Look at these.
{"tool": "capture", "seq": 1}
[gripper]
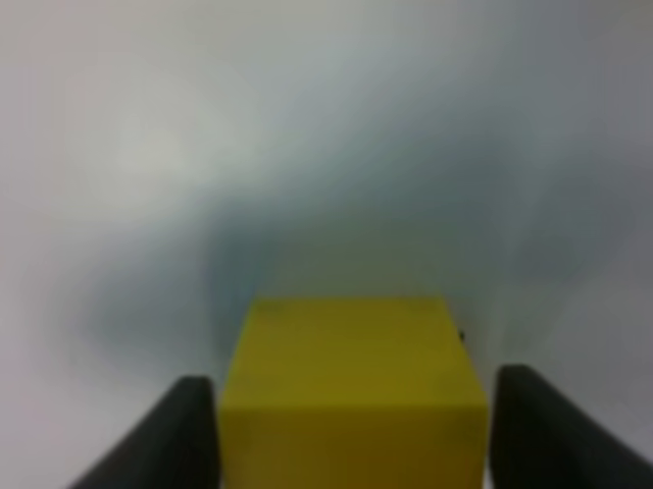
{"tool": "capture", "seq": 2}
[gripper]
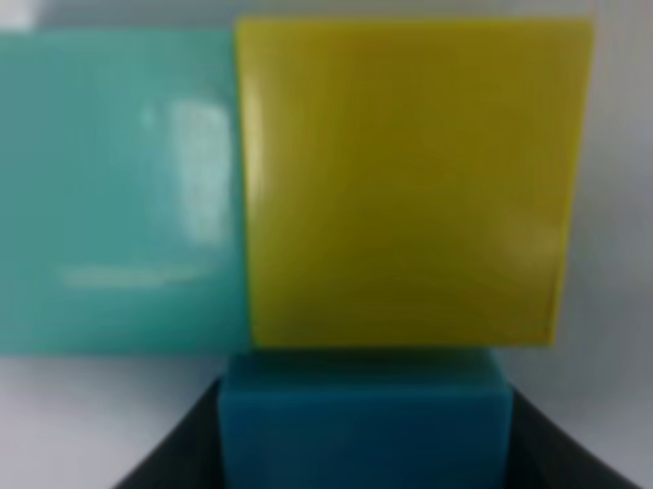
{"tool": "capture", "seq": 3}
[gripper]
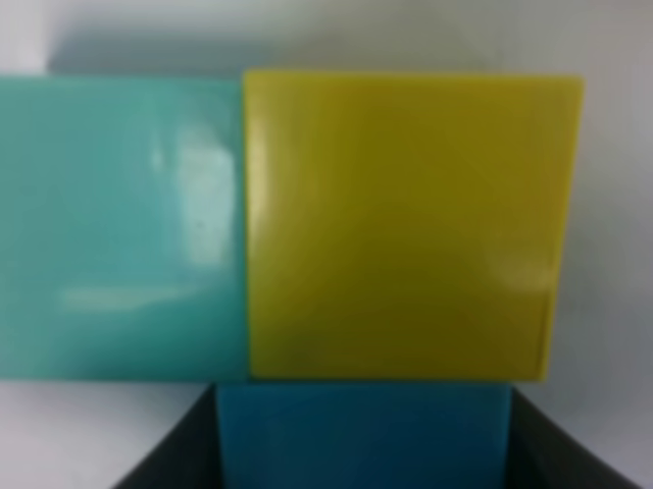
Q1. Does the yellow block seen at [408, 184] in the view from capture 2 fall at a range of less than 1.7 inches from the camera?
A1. no

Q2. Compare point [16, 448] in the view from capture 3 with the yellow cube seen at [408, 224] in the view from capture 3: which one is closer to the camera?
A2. The yellow cube seen at [408, 224] in the view from capture 3, by the look of it.

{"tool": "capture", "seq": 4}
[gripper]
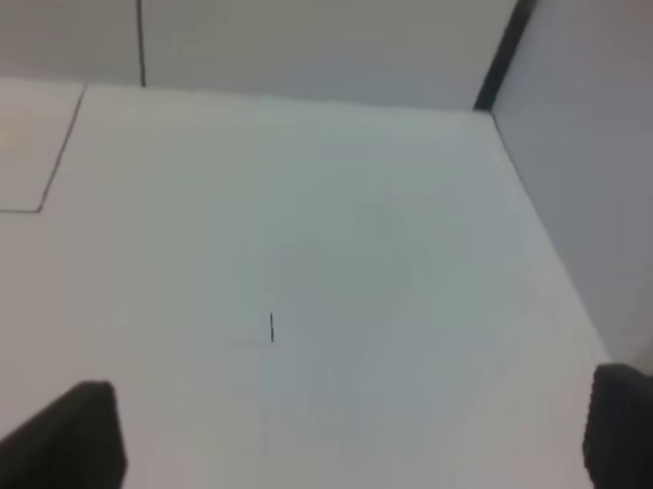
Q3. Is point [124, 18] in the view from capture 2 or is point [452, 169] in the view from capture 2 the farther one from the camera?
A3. I think point [124, 18] in the view from capture 2.

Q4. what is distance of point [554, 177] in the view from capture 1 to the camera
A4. Looks like 4.9 inches.

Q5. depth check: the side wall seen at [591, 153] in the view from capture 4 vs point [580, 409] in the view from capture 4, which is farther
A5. It would be the side wall seen at [591, 153] in the view from capture 4.

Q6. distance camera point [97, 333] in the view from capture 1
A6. Somewhere near 5.2 inches.

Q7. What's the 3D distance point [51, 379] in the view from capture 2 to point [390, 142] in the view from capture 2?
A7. About 3.7 inches apart.

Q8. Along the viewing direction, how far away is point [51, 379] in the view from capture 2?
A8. Somewhere near 5.3 inches.

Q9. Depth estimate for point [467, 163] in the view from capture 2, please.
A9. That's 3.4 inches.

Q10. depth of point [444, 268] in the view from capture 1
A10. Looks like 5.2 inches.

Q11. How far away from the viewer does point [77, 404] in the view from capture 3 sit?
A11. About 5.1 inches.

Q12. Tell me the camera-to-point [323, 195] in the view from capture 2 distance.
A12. Point [323, 195] in the view from capture 2 sits about 3.4 inches away.

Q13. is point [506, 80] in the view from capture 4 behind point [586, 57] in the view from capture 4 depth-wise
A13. yes

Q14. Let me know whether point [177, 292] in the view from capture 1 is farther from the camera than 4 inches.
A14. yes

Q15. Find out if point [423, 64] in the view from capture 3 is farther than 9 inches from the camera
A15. no

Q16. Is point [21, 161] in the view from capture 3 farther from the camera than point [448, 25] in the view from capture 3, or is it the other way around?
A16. That would be point [448, 25] in the view from capture 3.

